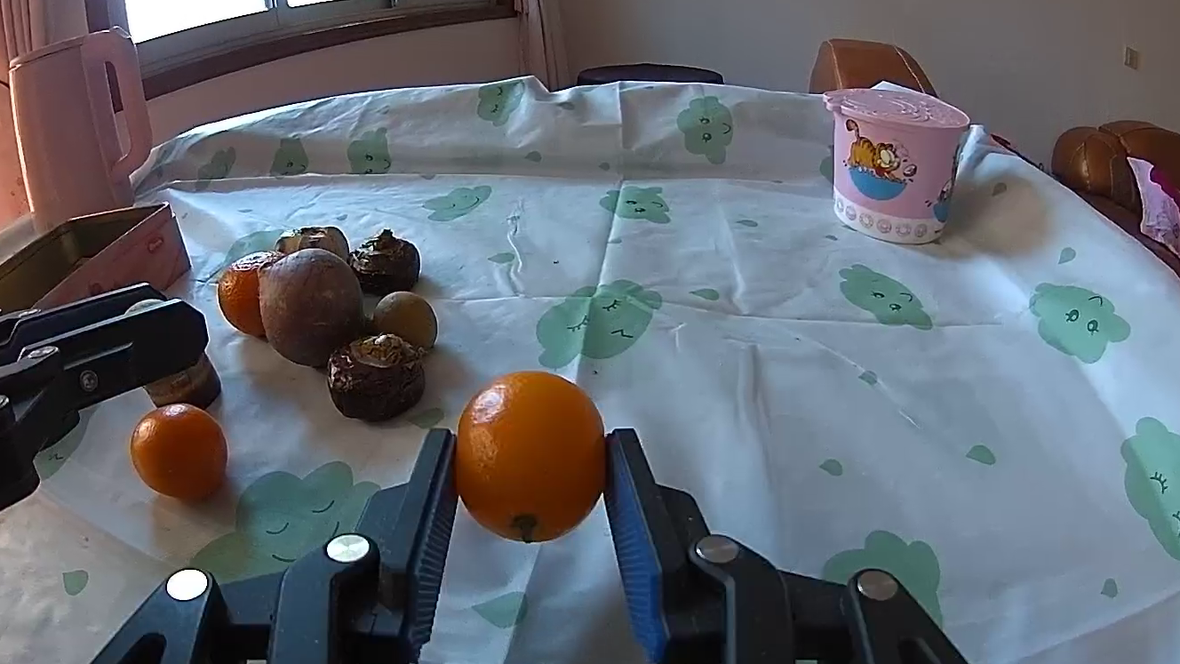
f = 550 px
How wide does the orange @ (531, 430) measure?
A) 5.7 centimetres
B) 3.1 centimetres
B

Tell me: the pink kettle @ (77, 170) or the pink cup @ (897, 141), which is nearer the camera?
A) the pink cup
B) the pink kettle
A

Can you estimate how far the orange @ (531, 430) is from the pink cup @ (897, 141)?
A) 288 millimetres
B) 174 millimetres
A

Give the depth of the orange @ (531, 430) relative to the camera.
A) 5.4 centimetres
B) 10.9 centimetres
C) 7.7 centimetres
B

